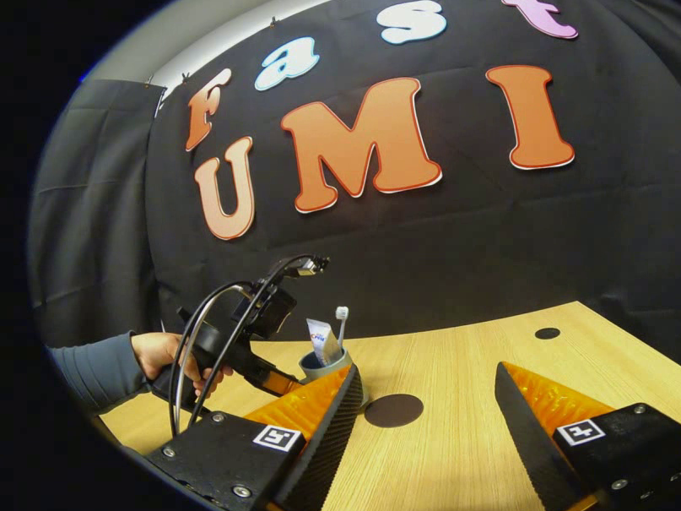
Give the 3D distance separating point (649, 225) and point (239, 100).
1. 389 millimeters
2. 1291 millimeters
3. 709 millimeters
2. 1291 millimeters
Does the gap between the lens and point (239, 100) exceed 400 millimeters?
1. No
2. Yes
2. Yes
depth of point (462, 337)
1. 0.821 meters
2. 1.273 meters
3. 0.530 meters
3. 0.530 meters
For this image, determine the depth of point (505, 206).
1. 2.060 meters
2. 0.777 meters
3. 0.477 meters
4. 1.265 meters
3. 0.477 meters
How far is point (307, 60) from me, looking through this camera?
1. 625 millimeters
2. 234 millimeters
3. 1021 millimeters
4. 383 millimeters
1. 625 millimeters
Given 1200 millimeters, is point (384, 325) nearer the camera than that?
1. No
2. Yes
2. Yes
